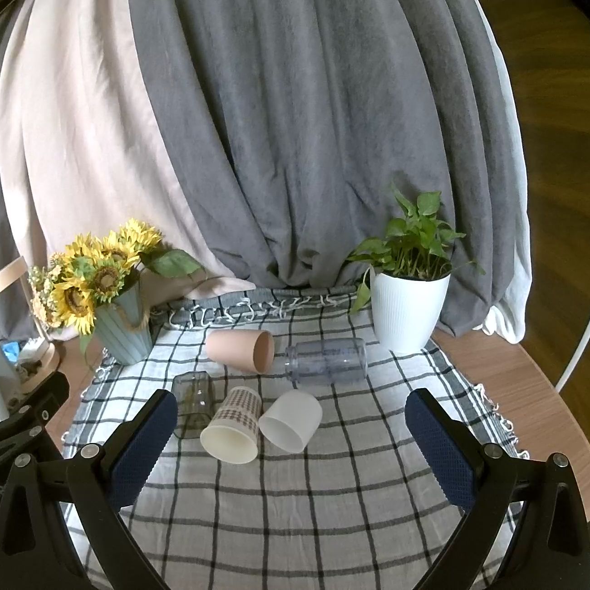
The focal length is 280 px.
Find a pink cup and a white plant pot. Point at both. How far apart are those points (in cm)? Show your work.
Pink cup: at (241, 350), depth ~ 43.6 cm
White plant pot: at (406, 309), depth ~ 40.9 cm
Offset across the image ~ 26.7 cm
Depth offset = 43.6 - 40.9 = 2.7 cm
Distance = sqrt(offset across the image**2 + depth offset**2) = sqrt(26.7**2 + 2.7**2) = 26.8 cm
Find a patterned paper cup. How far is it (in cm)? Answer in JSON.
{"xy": [232, 427], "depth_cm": 29.6}
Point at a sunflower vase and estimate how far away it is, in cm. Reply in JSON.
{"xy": [123, 331], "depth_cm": 45.8}
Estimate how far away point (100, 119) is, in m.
0.352
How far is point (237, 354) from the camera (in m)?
0.441
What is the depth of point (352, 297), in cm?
60.2
